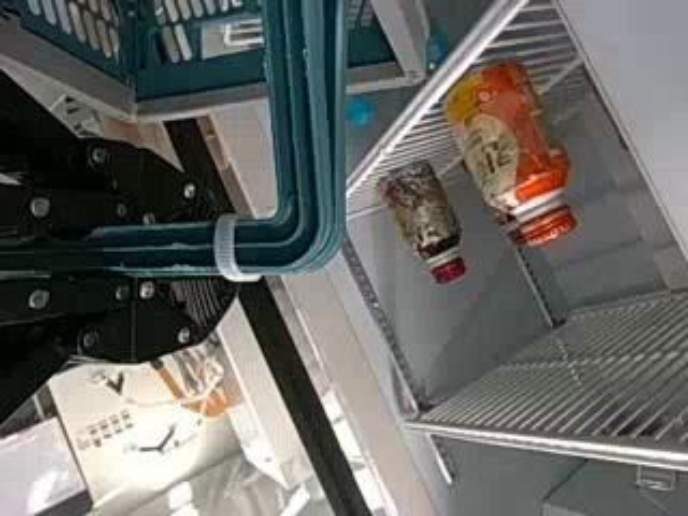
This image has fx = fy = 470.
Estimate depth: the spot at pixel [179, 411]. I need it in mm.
Its depth is about 5157 millimeters.
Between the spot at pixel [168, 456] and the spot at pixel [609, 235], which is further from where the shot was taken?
Probably the spot at pixel [168, 456].
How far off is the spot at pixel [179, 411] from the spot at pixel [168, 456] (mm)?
Approximately 456 millimeters.
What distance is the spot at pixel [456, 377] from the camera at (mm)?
About 657 millimeters.
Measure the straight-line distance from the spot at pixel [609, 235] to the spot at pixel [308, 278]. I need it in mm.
It's about 435 millimeters.
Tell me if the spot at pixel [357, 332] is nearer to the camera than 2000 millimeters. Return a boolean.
true
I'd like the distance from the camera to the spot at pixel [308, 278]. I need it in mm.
The spot at pixel [308, 278] sits about 621 millimeters away.
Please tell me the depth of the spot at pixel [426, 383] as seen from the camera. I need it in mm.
Its depth is about 638 millimeters.
